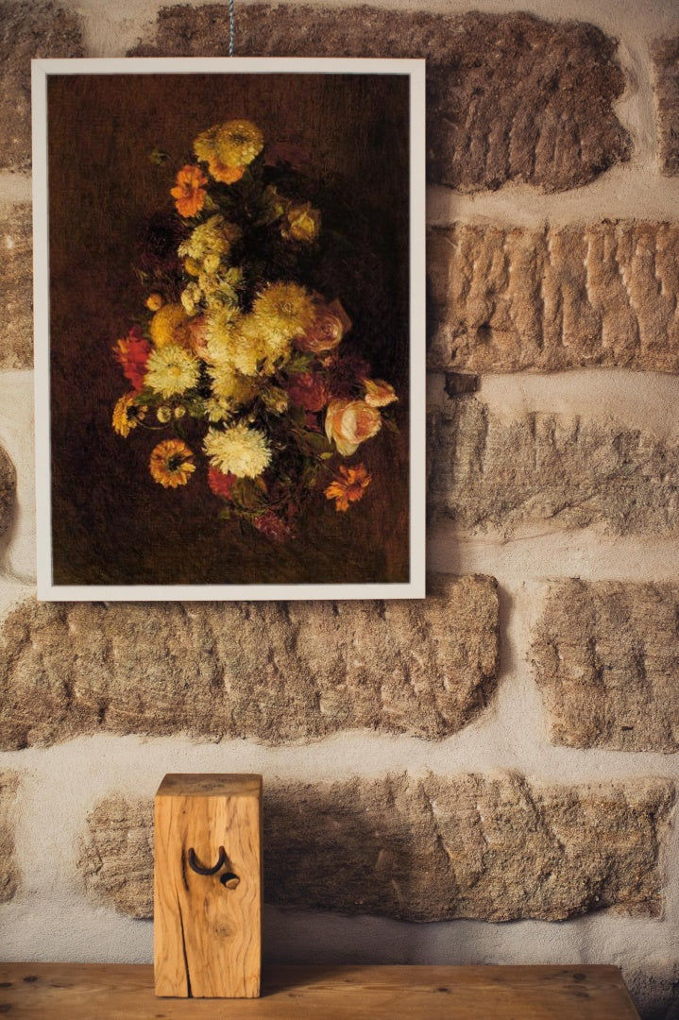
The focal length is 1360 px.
How much is the width of the framed painting located at (229,327) in feet? Return JSON. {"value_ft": 1.1}
For my lab report, what is the width of the white picture frame in feet? Return JSON. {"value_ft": 1.2}
Let me know the length of the rough limestone block located at (426,850). In feet, please. Return JSON. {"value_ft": 1.7}
Estimate the camera's range to the rough limestone block located at (426,850). In feet, please. Return JSON. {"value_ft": 4.1}
